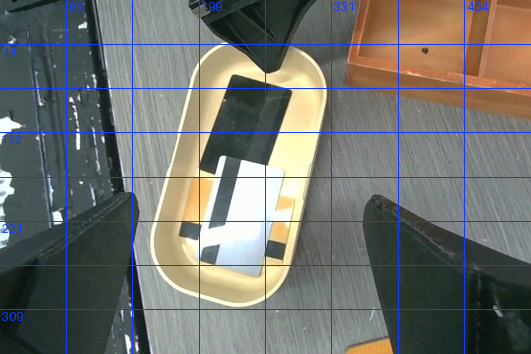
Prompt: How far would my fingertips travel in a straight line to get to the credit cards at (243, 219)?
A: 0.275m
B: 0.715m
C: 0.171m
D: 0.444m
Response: C: 0.171m

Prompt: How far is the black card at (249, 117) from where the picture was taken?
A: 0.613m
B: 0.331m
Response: B: 0.331m

